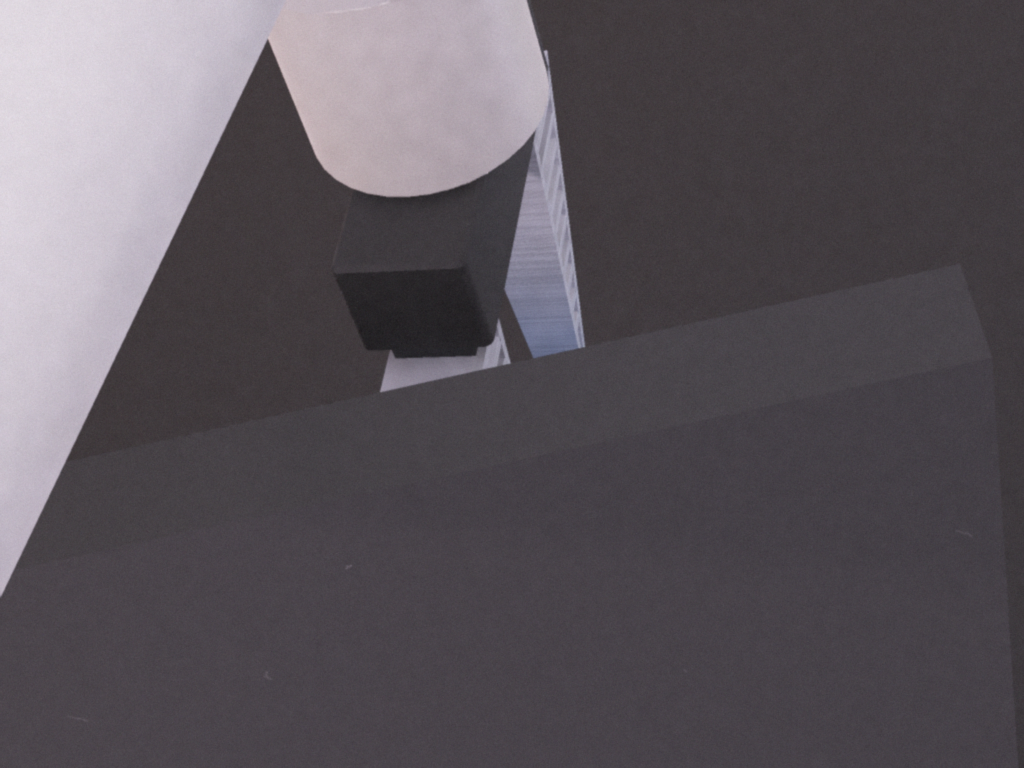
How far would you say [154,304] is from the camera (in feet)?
7.909

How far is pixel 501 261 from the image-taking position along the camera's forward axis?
52.7 centimetres

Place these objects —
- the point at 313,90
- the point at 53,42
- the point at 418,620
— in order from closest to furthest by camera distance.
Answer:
the point at 53,42 < the point at 418,620 < the point at 313,90

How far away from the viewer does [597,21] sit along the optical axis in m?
2.565

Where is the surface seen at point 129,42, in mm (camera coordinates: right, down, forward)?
(-54, -48, 291)

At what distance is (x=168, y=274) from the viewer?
2.438 metres

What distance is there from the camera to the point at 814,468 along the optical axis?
32.7cm

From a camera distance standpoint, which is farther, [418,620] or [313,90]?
[313,90]

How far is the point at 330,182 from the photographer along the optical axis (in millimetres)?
2481

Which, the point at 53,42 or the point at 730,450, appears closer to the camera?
the point at 53,42

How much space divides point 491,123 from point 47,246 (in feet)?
0.807

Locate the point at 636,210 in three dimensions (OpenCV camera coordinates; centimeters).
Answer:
(14.1, -19.6, 233.9)

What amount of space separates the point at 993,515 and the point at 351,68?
8.03 inches

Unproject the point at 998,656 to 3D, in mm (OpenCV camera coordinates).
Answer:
(88, 49, 373)

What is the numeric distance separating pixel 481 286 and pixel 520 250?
10.8 centimetres

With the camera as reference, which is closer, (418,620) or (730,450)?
(730,450)

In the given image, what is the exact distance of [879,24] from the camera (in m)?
2.450

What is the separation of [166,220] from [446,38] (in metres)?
0.189

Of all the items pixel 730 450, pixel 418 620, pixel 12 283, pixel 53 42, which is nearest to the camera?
pixel 12 283

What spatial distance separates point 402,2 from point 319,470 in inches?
6.75

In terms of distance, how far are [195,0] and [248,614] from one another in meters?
0.101

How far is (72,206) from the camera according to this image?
27.1 cm

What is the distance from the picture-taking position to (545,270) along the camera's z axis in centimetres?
62.1
